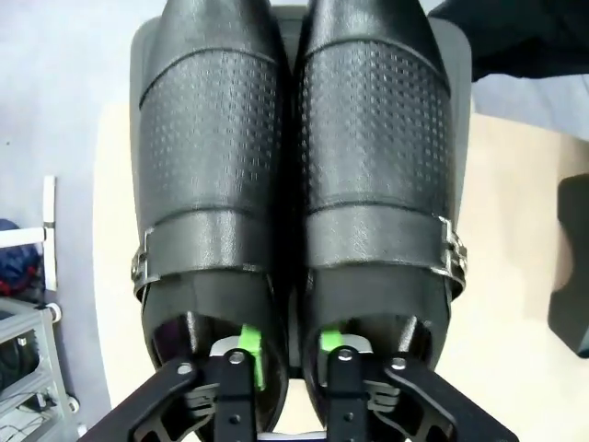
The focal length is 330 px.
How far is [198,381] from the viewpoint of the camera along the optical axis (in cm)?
9.4

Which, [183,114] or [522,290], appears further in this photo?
[522,290]

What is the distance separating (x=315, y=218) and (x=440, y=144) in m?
0.058

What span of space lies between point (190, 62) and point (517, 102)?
1.375 meters

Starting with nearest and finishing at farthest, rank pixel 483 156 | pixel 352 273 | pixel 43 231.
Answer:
pixel 352 273 < pixel 483 156 < pixel 43 231

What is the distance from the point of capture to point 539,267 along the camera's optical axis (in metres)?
0.287

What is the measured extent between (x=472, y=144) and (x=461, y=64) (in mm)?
142

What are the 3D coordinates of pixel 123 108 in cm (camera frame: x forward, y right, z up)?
(29.4, -17.2, 12.0)

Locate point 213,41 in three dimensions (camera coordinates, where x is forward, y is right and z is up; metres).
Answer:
(0.118, -0.032, 0.074)

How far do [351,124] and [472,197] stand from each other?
0.749ft

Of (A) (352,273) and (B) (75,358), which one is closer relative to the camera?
(A) (352,273)

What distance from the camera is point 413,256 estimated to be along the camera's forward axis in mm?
111

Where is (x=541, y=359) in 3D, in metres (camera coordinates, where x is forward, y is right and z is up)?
(0.290, 0.289, -0.155)

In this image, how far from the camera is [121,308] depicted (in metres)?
0.303

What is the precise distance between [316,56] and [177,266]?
0.313ft

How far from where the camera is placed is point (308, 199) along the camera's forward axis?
0.122 meters

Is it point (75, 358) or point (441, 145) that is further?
point (75, 358)

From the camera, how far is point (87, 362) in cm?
125.1

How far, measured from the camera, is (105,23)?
1.173 meters

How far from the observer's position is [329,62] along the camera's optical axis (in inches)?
4.62

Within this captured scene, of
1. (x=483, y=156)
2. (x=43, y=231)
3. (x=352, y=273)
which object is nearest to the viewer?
(x=352, y=273)

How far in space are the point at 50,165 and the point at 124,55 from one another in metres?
0.595

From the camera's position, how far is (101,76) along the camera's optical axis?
1186mm
